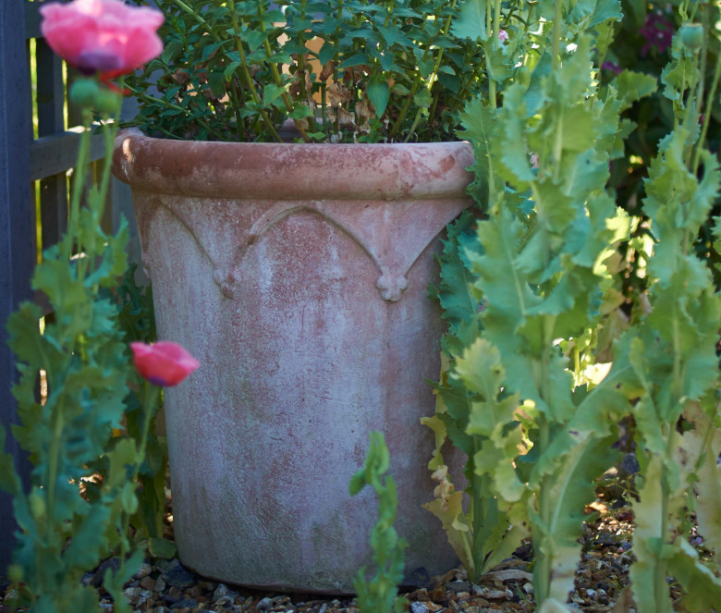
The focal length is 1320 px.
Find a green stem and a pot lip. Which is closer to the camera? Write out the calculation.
Green stem: pixel (139, 454), depth ≈ 143.3 cm
Pot lip: pixel (293, 169), depth ≈ 160.6 cm
Depths: 143.3 < 160.6
Closer: green stem
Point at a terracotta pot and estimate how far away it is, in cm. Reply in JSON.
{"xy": [295, 346], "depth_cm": 166.7}
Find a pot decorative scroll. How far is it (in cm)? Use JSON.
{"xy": [343, 217], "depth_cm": 163.4}
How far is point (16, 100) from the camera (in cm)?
178.4
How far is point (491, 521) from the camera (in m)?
1.740
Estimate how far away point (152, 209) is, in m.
1.738
